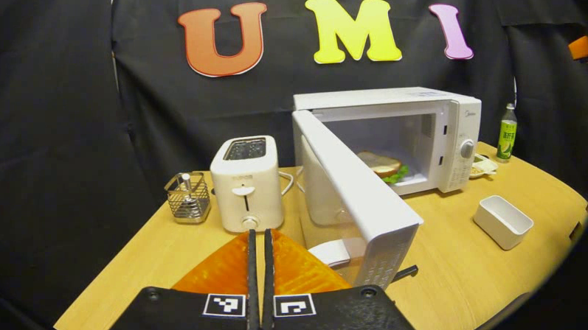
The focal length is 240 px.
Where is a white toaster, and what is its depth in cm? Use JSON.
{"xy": [244, 166], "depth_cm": 37.5}
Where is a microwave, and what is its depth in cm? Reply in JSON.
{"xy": [412, 125], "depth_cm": 47.2}
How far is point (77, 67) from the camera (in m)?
0.513
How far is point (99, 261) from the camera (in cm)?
51.6
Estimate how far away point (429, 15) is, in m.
0.662
